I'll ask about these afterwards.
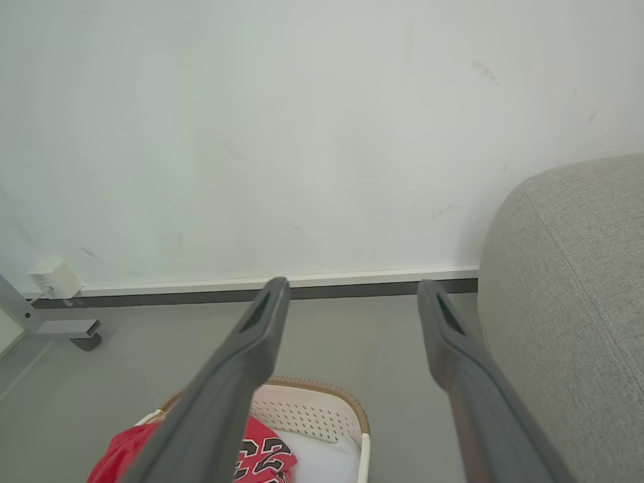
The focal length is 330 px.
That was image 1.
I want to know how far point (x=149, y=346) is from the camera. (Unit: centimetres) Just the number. 81.3
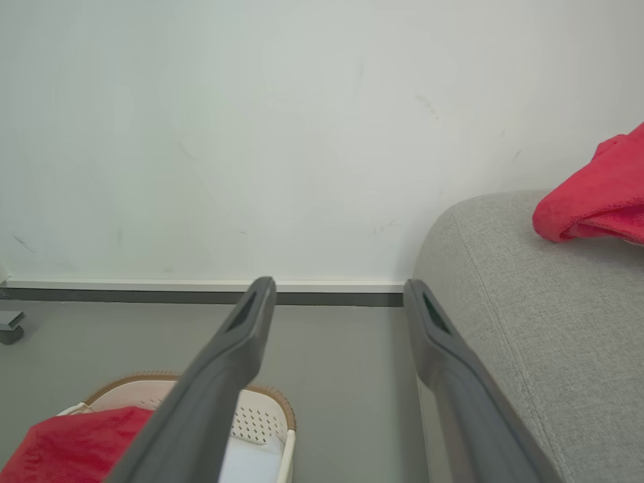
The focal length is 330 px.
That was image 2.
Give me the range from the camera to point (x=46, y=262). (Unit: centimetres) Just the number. 83.0
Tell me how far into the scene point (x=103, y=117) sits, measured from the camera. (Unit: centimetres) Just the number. 62.1
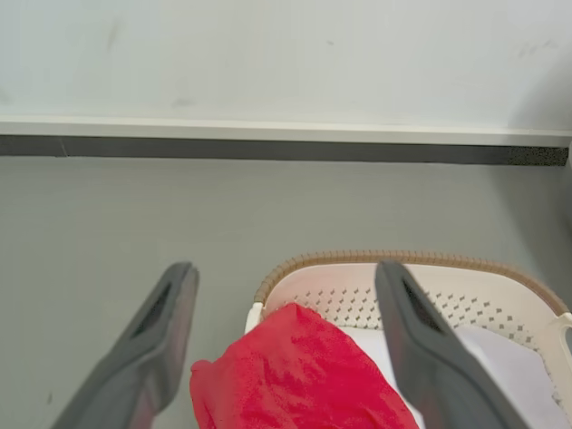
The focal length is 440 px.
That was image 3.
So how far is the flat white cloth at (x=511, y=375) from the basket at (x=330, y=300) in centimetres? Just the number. 20.1
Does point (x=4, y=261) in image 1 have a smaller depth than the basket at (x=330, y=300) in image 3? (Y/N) N
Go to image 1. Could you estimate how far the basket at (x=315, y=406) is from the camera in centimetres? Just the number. 44.5
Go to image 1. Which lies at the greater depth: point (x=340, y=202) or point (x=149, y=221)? point (x=149, y=221)
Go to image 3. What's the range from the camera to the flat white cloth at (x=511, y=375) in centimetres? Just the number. 44.6
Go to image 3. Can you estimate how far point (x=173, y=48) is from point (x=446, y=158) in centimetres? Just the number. 48.2
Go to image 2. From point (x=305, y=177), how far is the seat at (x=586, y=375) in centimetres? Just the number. 52.4
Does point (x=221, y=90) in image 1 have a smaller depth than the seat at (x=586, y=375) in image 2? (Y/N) N
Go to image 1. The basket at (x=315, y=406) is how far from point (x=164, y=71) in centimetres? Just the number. 57.7
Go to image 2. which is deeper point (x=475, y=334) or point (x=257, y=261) point (x=257, y=261)
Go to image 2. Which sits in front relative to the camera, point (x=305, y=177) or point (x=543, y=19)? point (x=543, y=19)
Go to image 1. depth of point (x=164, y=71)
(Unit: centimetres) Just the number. 57.4
